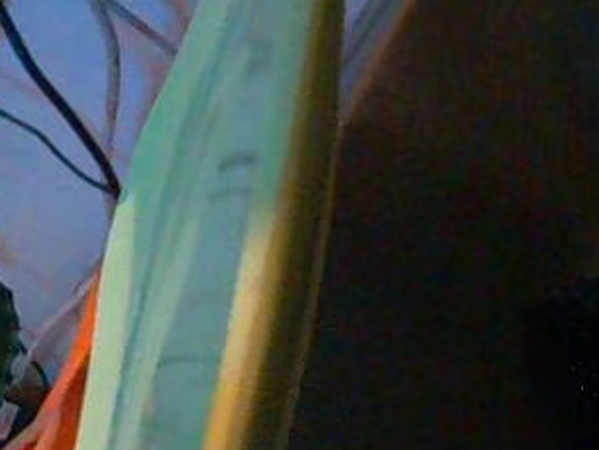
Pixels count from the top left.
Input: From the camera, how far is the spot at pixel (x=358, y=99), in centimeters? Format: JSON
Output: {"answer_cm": 38.0}
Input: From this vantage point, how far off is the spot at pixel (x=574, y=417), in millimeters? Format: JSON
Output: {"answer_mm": 87}
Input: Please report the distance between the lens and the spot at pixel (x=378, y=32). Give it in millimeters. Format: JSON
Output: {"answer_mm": 379}
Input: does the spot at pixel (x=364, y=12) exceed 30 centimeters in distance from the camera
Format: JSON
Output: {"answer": true}
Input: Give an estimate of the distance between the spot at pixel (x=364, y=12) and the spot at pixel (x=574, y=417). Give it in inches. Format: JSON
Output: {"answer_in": 13.5}
